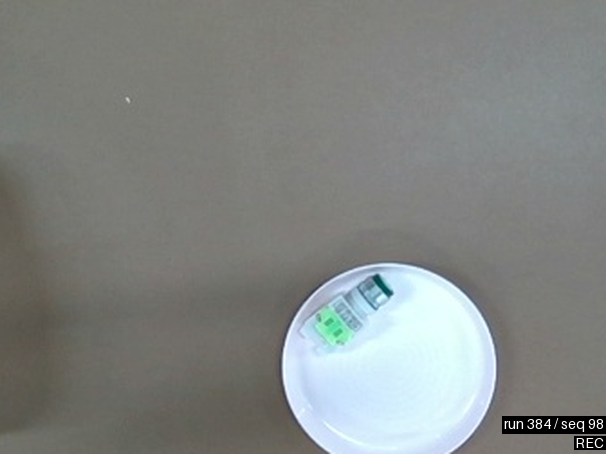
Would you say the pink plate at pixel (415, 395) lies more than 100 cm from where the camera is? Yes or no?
No

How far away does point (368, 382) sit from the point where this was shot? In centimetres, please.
Approximately 60.7 cm

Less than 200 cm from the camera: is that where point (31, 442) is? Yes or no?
Yes

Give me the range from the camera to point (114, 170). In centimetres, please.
Approximately 63.4 cm

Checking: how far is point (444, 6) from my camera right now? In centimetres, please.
Approximately 58.1 cm

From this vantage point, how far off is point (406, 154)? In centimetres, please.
Approximately 59.3 cm

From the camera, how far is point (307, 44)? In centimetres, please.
Approximately 60.1 cm

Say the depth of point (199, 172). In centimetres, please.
Approximately 62.3 cm

